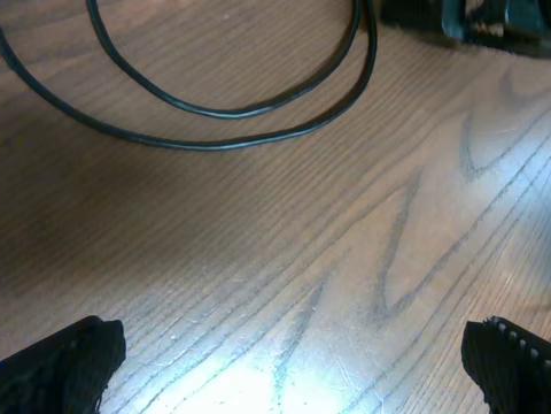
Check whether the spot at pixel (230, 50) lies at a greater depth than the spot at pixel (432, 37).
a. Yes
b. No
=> b
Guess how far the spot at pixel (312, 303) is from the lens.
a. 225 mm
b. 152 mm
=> a
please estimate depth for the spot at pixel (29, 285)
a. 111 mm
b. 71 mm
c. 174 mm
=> c
